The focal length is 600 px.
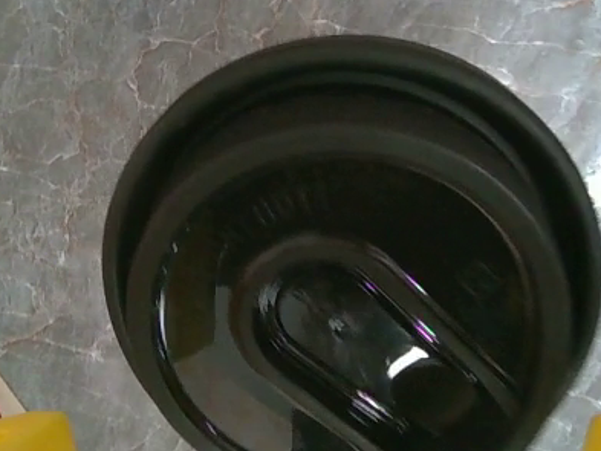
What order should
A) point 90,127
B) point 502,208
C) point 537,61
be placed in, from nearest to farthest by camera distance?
1. point 502,208
2. point 537,61
3. point 90,127

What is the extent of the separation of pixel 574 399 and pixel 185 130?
7.00 inches

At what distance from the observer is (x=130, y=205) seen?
0.338 feet

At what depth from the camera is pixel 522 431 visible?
99 mm

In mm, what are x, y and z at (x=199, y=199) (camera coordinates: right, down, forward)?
(-15, -4, 93)

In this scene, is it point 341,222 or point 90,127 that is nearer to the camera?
point 341,222

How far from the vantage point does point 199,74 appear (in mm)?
189

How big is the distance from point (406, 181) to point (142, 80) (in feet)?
0.42

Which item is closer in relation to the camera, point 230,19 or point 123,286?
point 123,286

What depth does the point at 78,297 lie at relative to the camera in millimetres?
222

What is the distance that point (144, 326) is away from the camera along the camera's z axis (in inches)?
4.00

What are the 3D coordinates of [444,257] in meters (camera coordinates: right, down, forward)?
(0.023, 0.005, 0.094)

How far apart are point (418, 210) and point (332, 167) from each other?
0.01 metres

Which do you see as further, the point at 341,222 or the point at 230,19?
the point at 230,19

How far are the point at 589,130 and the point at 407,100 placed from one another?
10.9cm

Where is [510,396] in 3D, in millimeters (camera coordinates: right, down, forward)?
(35, 28, 98)

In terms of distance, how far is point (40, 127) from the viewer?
0.20m

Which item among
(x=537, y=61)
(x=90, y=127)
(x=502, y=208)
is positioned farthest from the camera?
(x=90, y=127)

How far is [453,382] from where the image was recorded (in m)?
0.10

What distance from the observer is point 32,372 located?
236 mm

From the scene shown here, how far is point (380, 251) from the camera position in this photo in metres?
0.10

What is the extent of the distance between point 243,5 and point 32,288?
5.03 inches

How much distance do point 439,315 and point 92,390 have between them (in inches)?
7.10
